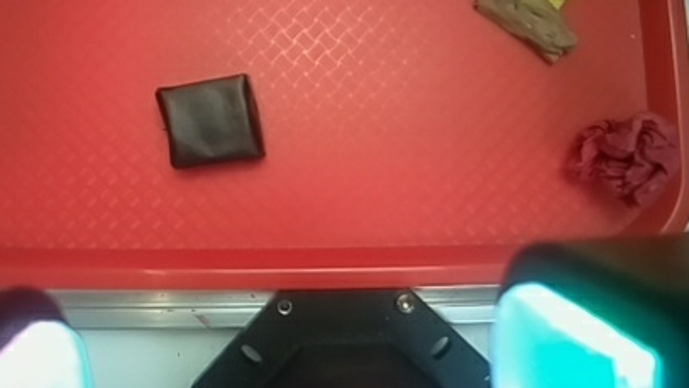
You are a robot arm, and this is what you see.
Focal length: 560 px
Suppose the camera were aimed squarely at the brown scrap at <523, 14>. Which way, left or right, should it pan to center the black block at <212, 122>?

left

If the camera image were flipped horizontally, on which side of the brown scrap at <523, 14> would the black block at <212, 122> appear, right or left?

right

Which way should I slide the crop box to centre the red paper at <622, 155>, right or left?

right

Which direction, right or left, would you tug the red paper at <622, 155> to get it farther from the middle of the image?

right

